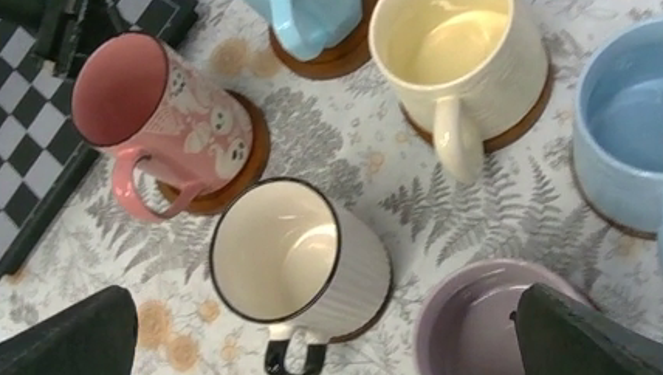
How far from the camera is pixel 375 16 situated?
0.427m

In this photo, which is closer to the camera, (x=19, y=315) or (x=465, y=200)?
(x=465, y=200)

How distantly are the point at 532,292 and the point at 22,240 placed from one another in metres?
0.569

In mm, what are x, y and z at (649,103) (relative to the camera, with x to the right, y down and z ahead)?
(198, -52, 418)

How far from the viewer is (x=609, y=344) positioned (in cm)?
10.2

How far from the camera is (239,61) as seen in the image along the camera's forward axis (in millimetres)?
589

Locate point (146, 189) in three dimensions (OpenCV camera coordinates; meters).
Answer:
(-0.144, 0.002, 0.521)

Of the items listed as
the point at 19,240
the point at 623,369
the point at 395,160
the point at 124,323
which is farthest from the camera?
the point at 19,240

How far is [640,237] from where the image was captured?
1.353 ft

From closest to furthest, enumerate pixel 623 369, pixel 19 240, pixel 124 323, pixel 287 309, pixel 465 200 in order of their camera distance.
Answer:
pixel 623 369, pixel 124 323, pixel 287 309, pixel 465 200, pixel 19 240

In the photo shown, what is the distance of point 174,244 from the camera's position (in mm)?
559

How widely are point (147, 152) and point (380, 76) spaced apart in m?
0.188

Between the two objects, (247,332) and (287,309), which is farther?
(247,332)

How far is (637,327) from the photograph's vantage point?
15.66 inches

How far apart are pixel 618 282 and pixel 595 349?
1.101 ft

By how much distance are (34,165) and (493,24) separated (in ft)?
1.416

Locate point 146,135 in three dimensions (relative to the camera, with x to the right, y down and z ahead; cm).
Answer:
(-12.3, -3.4, 44.5)

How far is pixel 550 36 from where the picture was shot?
1.567ft

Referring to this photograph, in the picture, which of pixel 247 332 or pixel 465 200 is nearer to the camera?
pixel 465 200

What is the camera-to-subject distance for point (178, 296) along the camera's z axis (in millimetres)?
541

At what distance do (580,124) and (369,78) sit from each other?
0.211 metres

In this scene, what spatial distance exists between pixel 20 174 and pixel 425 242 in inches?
15.62

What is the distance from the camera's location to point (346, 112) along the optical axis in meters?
0.529
